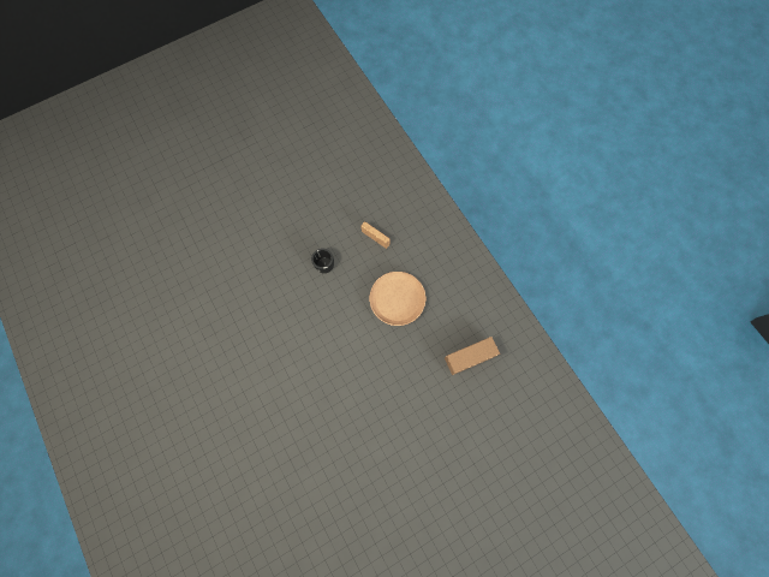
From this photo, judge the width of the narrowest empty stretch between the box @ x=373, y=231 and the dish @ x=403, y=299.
2.1 in

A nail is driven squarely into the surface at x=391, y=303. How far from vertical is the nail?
0 degrees

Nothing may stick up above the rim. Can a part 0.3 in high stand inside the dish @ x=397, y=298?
yes

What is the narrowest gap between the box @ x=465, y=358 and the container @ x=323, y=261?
10.2 in

